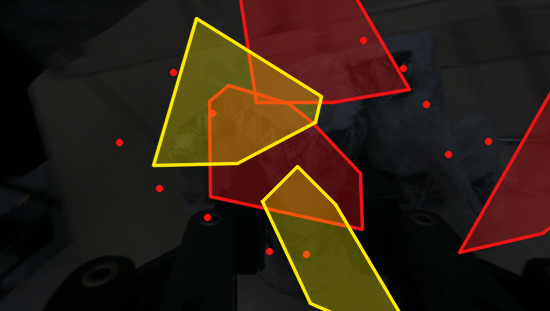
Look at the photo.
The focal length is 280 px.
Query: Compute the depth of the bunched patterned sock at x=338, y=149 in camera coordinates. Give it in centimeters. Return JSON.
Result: {"value_cm": 7.1}
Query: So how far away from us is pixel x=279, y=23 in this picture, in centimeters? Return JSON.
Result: {"value_cm": 25.3}
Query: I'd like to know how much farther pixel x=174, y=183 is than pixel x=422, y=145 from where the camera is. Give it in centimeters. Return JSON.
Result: {"value_cm": 10.5}
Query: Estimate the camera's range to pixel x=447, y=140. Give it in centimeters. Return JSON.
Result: {"value_cm": 7.9}
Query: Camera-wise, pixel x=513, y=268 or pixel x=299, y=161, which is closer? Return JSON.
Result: {"value": "pixel x=299, y=161"}
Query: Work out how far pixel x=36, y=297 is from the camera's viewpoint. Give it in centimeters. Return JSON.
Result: {"value_cm": 23.0}
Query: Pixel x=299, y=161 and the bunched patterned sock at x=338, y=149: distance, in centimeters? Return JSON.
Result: {"value_cm": 1.0}
